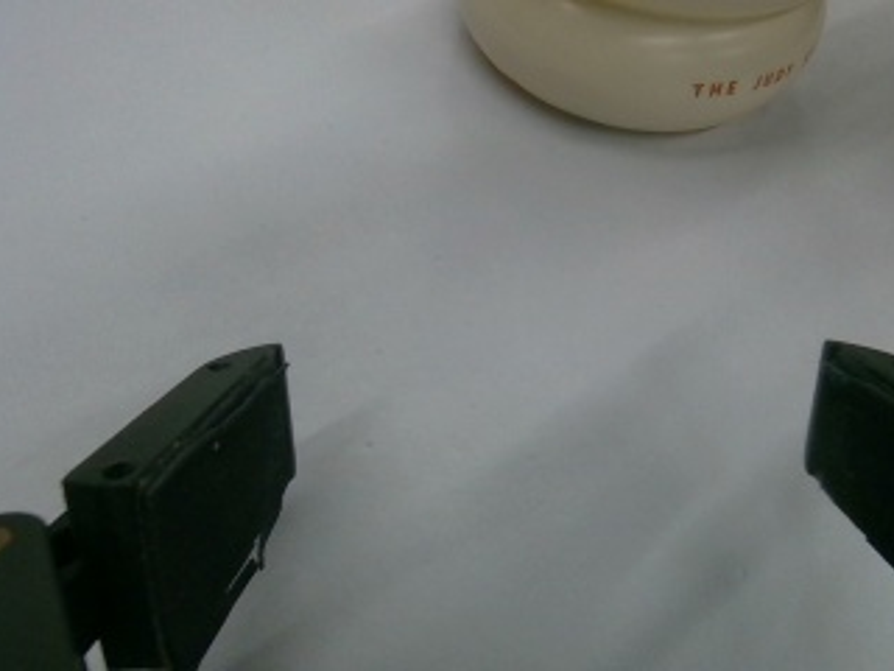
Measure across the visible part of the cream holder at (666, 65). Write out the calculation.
True size ≈ 7.9 cm
Edge pixels: (495, 65), (803, 65)
Size in the image = 803 - 495 = 308 px
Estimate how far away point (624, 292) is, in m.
0.141
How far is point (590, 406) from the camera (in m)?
0.125
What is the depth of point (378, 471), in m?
0.114
